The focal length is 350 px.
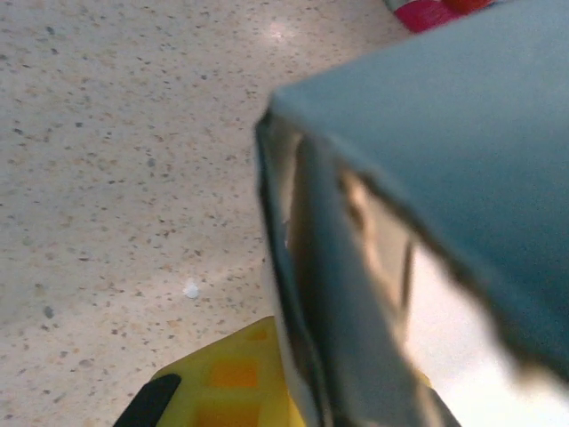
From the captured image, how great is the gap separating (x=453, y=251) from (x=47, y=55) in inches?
9.05

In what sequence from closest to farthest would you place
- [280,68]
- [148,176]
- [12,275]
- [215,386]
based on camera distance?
[215,386], [12,275], [148,176], [280,68]

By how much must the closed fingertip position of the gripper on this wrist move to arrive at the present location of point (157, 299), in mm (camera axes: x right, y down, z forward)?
(-65, 9, 81)

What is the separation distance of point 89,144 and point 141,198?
0.123 ft

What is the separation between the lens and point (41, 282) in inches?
6.14

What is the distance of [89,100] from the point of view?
0.18 m

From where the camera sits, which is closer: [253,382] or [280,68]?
[253,382]

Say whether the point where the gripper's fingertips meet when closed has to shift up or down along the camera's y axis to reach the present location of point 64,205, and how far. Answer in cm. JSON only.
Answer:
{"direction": "up", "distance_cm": 3.8}

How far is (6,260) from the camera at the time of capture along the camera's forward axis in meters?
0.15

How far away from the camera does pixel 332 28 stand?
0.26 m

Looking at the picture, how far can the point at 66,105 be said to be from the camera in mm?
174

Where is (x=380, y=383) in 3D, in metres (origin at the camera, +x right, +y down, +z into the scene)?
(0.017, 0.030, 0.061)

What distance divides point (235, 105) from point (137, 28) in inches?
2.72

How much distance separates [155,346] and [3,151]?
116mm

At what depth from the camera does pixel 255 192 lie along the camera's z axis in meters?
0.20

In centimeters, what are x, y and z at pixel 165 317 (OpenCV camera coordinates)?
(-6.0, 5.2, 17.4)

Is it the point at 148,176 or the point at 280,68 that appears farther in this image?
the point at 280,68

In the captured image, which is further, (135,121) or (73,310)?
(135,121)

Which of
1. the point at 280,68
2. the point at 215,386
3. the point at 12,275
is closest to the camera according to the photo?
the point at 215,386

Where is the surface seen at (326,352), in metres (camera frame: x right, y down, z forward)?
(0.009, 0.029, 0.071)

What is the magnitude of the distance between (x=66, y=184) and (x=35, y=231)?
2.6 centimetres

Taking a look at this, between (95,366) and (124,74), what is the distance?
15.0 centimetres

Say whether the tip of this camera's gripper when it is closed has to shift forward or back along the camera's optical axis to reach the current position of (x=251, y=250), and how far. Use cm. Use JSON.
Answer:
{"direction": "forward", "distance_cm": 10.5}

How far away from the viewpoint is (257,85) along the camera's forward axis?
220 mm

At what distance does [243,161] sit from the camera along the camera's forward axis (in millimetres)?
207

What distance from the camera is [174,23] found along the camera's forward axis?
0.21 m

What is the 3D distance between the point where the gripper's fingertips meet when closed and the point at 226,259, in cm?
10.4
